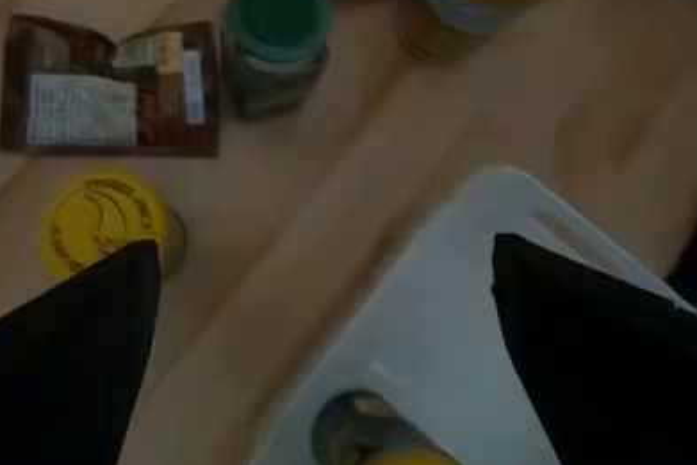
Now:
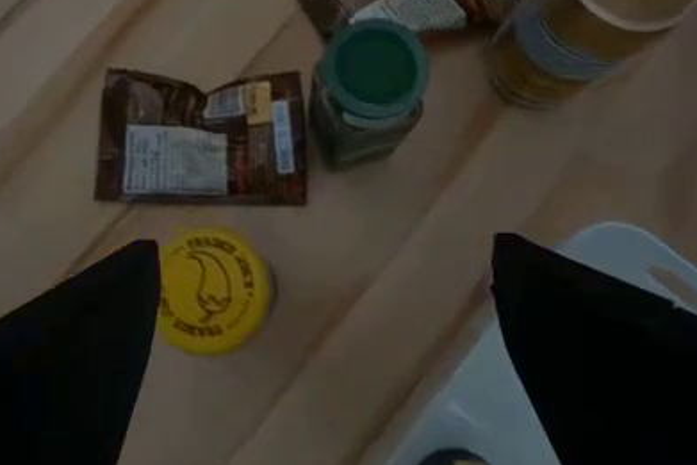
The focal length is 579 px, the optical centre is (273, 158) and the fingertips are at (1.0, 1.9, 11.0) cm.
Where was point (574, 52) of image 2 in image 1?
[475, 6]
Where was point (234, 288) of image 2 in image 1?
[131, 229]
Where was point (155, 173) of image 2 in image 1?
[62, 124]
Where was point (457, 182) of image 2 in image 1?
[366, 135]
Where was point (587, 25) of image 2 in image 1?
out of view
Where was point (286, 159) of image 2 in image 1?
[196, 109]
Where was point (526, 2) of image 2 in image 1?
out of view
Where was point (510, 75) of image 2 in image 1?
[418, 32]
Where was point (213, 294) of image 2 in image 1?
[109, 236]
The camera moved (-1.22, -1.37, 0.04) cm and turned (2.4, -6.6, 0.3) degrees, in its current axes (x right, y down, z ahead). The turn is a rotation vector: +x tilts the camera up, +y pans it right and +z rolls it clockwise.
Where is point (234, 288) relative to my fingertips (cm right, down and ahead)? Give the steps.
Match in image 1: (131, 229)
Lens distortion: small
With the camera's turn undone = (131, 229) rotated by (-2.4, 6.6, -0.3) degrees = (200, 253)
Shift in y = 253 - 288 = -35 px
Pixels from centre = 253 - 158 = 95 px
Depth = (focal length * move down - pixels from centre * move ahead) / shift = (579 * (-1.37) - 95 * 0.04) / (-35) = (-793.23 - 3.8) / (-35) = -797.03 / (-35) = 22.8 cm
Right of the camera = (x - centre x) * depth / focal length = (234 - 273) * 22.8 / 579 = -1.5 cm
Down from the camera = (y - centre y) * depth / focal length = (288 - 158) * 22.8 / 579 = 5.1 cm
Offset = (right, down, depth) - fingertips = (-1.5, 5.1, 22.8) - (1.0, 1.9, 11.0) = (-2.5, 3.2, 11.8) cm
Is that point where the fingertips would close? no
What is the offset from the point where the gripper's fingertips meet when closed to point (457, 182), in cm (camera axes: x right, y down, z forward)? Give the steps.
Match in image 1: (366, 135)
Lens distortion: small
With the camera's turn undone = (366, 135) rotated by (-2.4, 6.6, -0.3) degrees = (436, 158)
Shift in y = 158 - 182 = -24 px
Pixels from centre = 158 - 158 = 0 px
Depth = (focal length * move down - pixels from centre * move ahead) / shift = (579 * (-1.37) - 0 * 0.04) / (-24) = (-793.23 - 0) / (-24) = -793.23 / (-24) = 33.1 cm
Right of the camera = (x - centre x) * depth / focal length = (457 - 273) * 33.1 / 579 = 10.5 cm
Down from the camera = (y - centre y) * depth / focal length = (182 - 158) * 33.1 / 579 = 1.4 cm
Offset = (right, down, depth) - fingertips = (10.5, 1.4, 33.1) - (1.0, 1.9, 11.0) = (9.5, -0.5, 22.1) cm
Is that point where the fingertips would close? no
